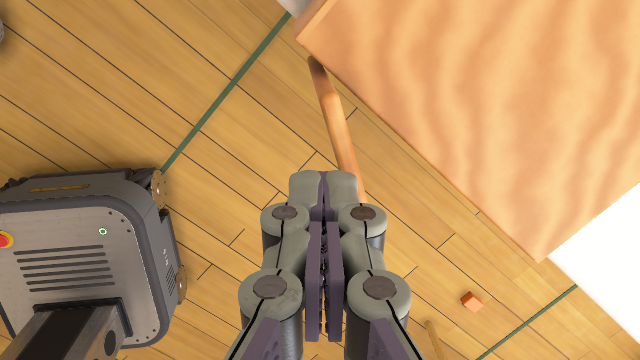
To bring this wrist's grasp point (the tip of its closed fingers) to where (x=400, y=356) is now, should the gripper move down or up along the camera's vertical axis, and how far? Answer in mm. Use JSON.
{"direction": "down", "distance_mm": 20}

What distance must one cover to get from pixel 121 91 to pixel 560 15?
1091 millimetres

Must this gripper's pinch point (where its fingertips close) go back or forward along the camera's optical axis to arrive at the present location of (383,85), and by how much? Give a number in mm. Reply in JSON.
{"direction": "forward", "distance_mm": 58}

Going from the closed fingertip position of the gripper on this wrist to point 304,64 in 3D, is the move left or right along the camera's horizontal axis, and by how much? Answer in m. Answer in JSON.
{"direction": "left", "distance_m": 0.042}

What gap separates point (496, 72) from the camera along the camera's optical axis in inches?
7.81

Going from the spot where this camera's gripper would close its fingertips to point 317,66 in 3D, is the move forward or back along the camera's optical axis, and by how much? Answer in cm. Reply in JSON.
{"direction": "forward", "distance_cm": 7.8}

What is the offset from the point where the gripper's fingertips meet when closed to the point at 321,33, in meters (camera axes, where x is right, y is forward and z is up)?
(0.000, 0.046, 0.082)

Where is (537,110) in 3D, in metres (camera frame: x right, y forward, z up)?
(0.113, 0.208, 0.036)

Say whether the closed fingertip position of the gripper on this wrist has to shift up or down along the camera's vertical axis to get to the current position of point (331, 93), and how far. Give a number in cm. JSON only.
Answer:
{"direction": "up", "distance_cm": 4.7}

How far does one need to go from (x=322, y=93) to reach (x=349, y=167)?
0.032 meters

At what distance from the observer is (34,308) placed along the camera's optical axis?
100.9 centimetres

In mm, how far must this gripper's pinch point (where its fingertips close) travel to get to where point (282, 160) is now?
1036

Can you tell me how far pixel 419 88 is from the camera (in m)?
0.199

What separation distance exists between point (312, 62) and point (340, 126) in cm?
9.4

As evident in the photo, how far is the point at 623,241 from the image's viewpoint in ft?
1.463

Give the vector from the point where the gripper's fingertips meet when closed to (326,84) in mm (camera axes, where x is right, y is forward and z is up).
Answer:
(2, 28, 54)

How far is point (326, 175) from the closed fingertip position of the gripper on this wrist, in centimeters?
1.6

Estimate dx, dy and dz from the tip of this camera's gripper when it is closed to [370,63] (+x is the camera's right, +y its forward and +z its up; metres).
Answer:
(0.023, 0.053, 0.070)

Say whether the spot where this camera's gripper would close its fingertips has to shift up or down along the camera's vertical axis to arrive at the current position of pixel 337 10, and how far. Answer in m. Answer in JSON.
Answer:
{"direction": "up", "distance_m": 0.091}

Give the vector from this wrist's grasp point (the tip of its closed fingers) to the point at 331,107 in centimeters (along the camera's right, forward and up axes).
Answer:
(0.3, 1.5, 4.2)
